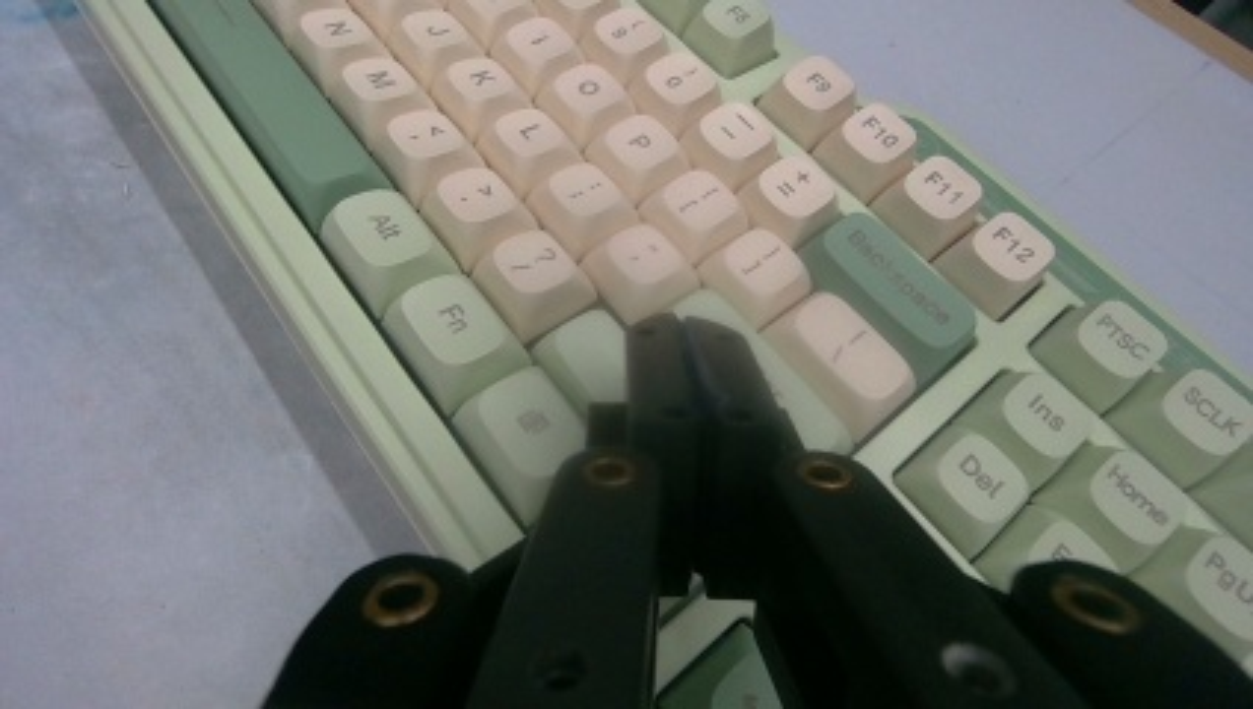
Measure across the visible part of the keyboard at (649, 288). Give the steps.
True size ≈ 20.8 cm
Edge pixels: (228, 231), (1230, 367)
Size in the image = sqrt((1230 - 228)^2 + (367 - 231)^2) = 1011 px
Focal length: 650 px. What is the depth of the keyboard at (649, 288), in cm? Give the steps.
Distance = focal length * true size / size in the image = 650 * 20.8 / 1011 = 13.4 cm
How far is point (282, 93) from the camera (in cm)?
13.0
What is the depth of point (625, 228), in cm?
12.9
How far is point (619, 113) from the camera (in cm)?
14.2
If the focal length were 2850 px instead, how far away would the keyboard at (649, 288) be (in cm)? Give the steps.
Distance = focal length * true size / size in the image = 2850 * 20.8 / 1011 = 58.6 cm
